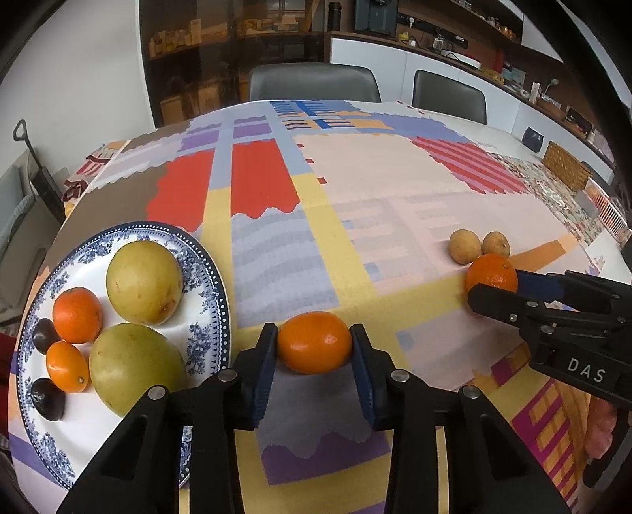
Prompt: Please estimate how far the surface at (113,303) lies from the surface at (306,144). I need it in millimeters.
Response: 287 millimeters

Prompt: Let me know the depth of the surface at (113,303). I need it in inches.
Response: 4 inches

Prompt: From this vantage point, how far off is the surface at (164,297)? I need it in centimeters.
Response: 11 centimeters

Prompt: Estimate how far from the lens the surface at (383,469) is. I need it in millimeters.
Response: 84 millimeters

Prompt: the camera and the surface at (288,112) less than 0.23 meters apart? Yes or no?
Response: No

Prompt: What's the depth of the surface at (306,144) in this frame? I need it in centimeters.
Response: 29 centimeters

